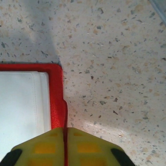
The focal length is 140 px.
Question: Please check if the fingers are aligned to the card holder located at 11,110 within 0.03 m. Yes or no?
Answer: No.

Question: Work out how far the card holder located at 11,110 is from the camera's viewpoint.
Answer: About 0.120 m from the camera.

